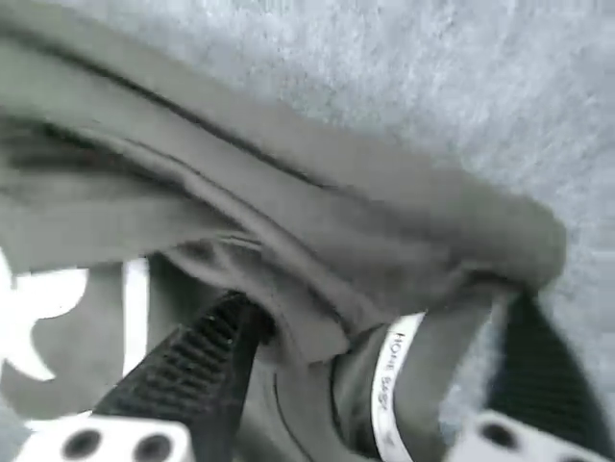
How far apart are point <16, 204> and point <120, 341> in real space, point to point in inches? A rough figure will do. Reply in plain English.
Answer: Somewhere around 2 in.
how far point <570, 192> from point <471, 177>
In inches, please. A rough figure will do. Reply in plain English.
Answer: Roughly 1 in.
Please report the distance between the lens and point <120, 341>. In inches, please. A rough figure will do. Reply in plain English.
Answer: Around 5 in.
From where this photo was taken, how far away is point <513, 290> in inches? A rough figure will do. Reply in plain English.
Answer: Approximately 5 in.
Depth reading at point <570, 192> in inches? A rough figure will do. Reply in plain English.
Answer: Approximately 5 in.
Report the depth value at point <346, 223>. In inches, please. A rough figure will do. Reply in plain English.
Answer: Point <346, 223> sits about 5 in away.
